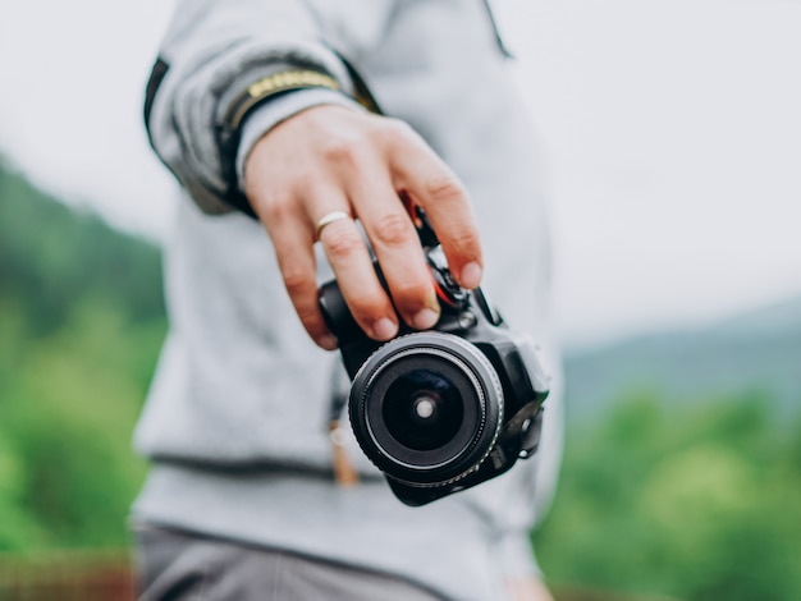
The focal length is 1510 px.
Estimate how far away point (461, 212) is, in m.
0.616
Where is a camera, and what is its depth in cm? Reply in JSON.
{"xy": [442, 390], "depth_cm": 65.4}
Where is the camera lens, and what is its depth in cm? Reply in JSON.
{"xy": [426, 408], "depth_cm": 64.9}
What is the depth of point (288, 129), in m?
0.624
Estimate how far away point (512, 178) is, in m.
0.839
